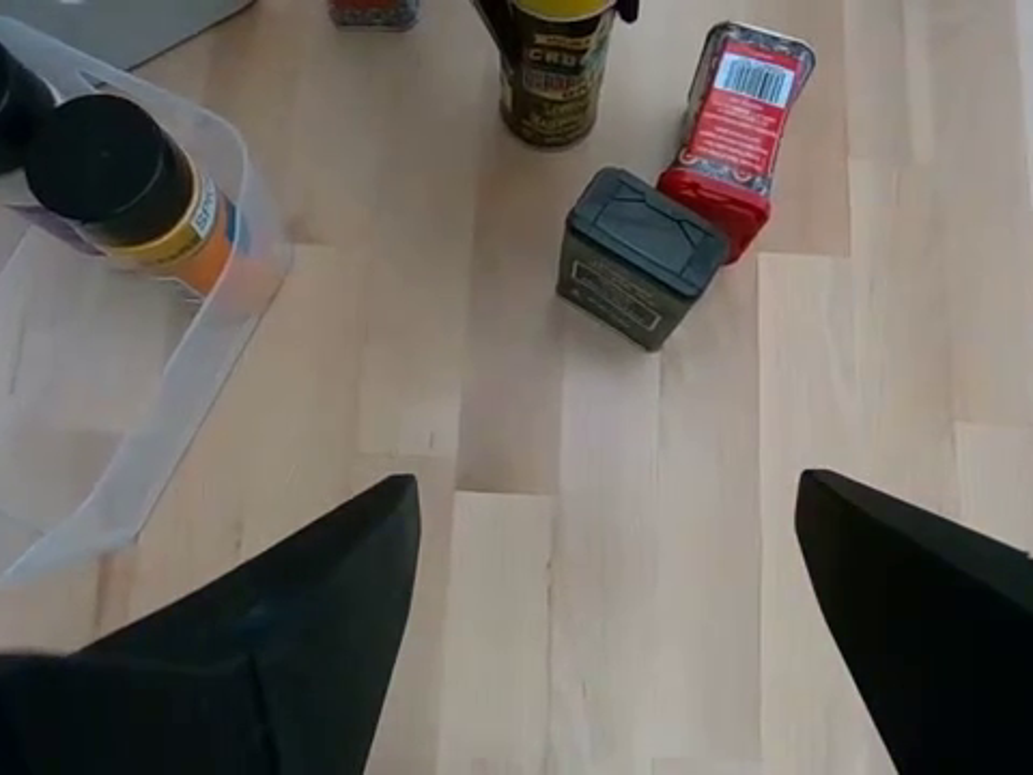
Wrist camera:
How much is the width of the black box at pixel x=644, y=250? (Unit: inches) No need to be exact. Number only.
2

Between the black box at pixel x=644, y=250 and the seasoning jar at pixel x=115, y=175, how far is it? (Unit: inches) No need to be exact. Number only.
7

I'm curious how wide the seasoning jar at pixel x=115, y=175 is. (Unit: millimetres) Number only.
44

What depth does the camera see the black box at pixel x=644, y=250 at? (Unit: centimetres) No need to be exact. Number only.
26

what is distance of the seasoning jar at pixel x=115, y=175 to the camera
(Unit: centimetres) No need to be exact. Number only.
22

